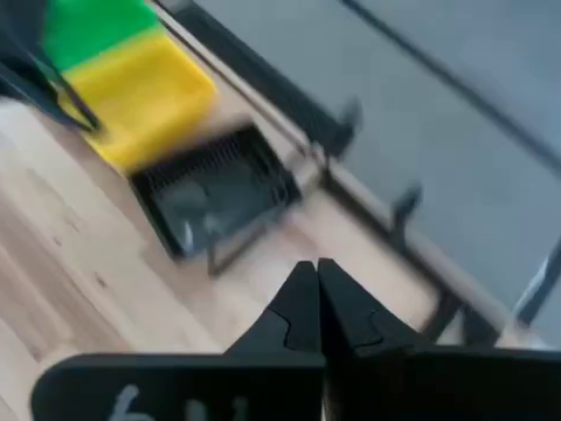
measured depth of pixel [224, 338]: 45.7 cm
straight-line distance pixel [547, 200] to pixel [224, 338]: 176.8 cm
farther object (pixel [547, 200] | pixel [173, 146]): pixel [547, 200]
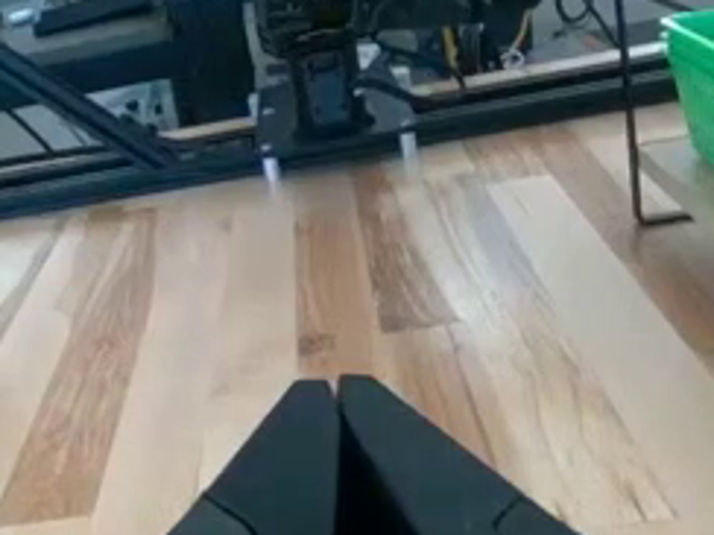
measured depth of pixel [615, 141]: 62.5 cm
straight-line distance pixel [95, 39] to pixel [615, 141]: 60.2 cm
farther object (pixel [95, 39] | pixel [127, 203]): pixel [95, 39]
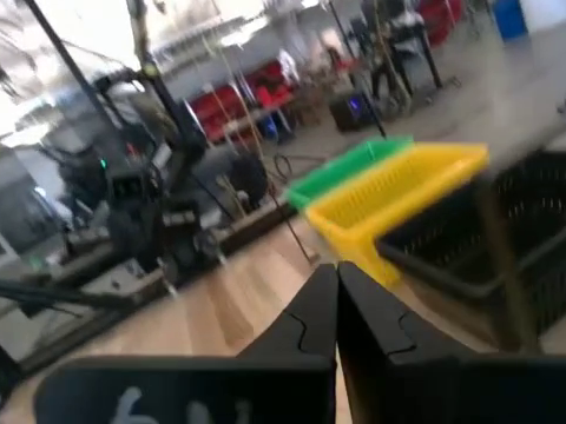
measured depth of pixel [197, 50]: 440.6 cm
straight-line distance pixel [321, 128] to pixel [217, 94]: 136.3 cm
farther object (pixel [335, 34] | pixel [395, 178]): pixel [335, 34]
